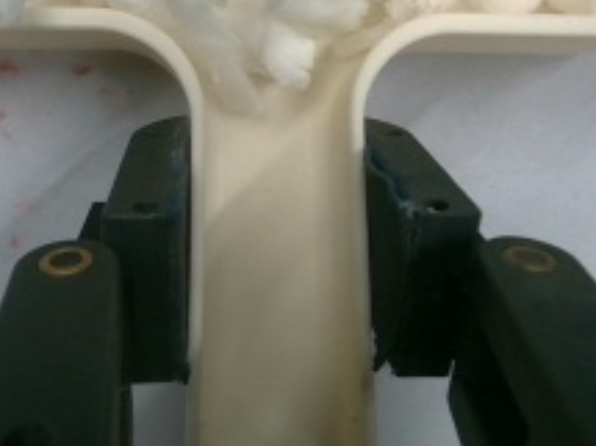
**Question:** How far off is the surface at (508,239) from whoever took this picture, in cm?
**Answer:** I'd estimate 7.2 centimeters.

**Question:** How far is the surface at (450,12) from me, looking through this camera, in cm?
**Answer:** Roughly 9.6 centimeters from the viewpoint.

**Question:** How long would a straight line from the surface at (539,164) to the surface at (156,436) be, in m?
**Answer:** Close to 0.087 meters.

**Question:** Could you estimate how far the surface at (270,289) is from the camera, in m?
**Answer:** The depth is 0.091 meters.

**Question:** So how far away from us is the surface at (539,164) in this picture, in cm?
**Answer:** Close to 11.9 centimeters.

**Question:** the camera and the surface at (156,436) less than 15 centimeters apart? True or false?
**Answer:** true

